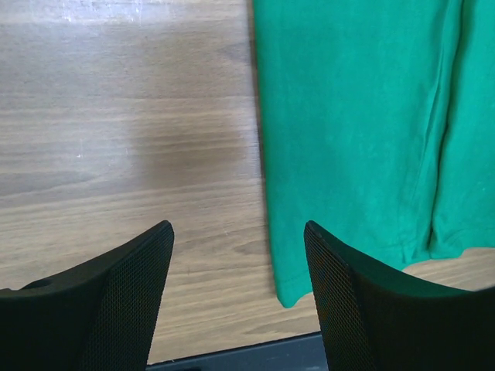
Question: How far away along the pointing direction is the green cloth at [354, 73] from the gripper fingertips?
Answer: 9 centimeters

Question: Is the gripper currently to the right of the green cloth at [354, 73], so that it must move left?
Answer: no

